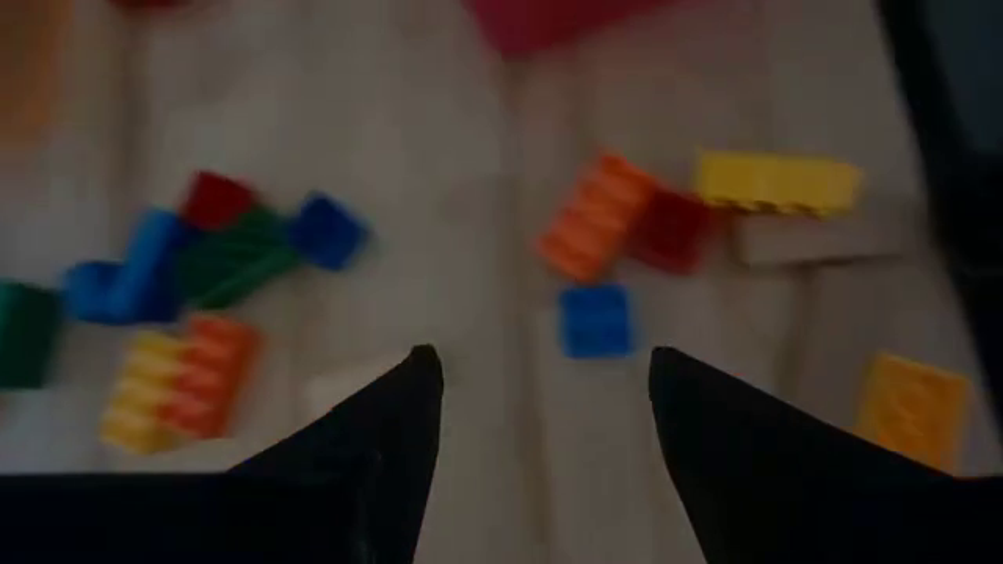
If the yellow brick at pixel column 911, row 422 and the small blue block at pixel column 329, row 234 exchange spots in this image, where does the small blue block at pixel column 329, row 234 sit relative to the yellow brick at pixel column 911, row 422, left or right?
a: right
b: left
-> a
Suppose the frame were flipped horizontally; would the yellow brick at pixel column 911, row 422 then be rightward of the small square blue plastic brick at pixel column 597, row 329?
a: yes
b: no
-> b
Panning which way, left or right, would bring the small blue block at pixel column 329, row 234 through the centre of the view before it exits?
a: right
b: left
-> b
